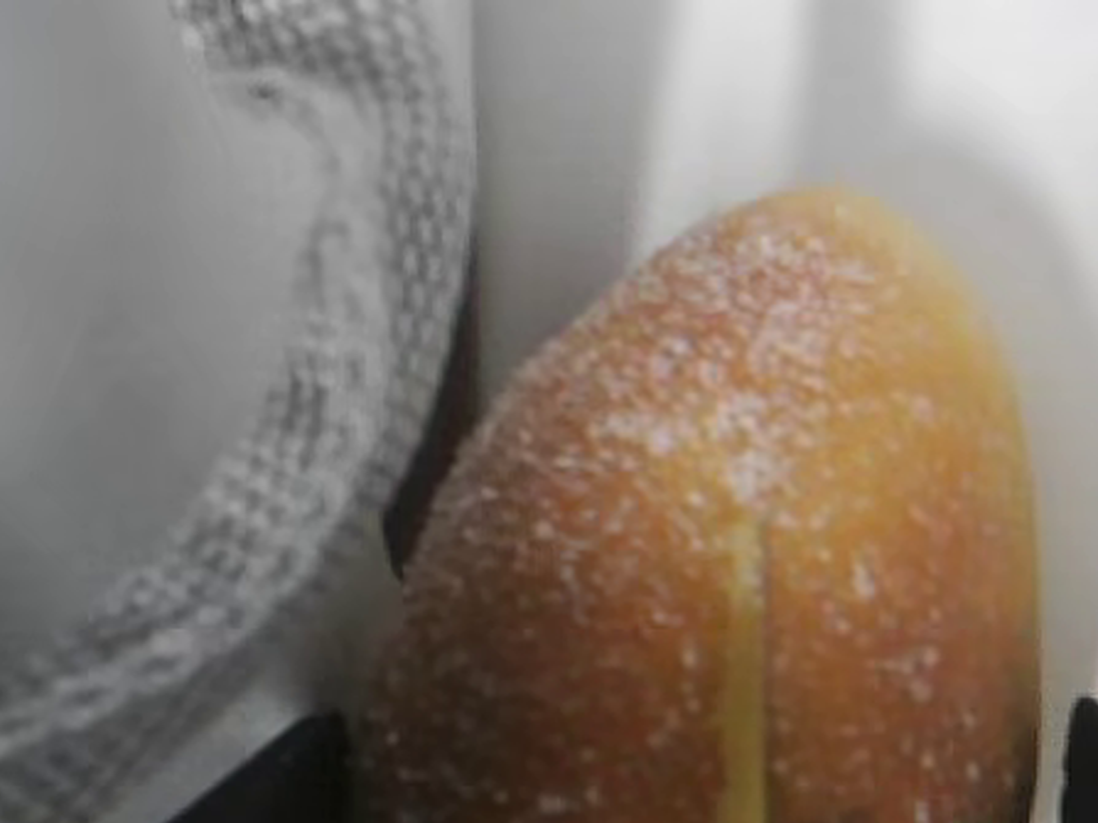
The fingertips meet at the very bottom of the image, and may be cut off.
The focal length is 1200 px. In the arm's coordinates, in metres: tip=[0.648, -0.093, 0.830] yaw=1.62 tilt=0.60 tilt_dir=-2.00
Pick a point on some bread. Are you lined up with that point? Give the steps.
Bread: pixel (698, 725)
Going straight down, the gripper lands at: (711, 797)
Offset right in the picture ≈ 0.012 m
Offset up in the picture ≈ 0.014 m
Picture right, in the arm's axes = (cos(yaw), sin(yaw)) = (cos(1.62), sin(1.62)) = (-0.049, 0.999)
Picture up, in the arm's axes = (-sin(yaw), cos(yaw)) = (-0.999, -0.049)
Move = offset right · picture right + offset up · picture up = 0.012 · (-0.049, 0.999) + 0.014 · (-0.999, -0.049) = (-0.015, 0.011) m
Goal = tip + move = (0.648, -0.093) + (-0.015, 0.011) = (0.633, -0.082) m
Length of the move = √((-0.015)² + 0.011²) = 0.019 m
Lined up (within 0.02 m)? 0.019 < 0.02, so yes
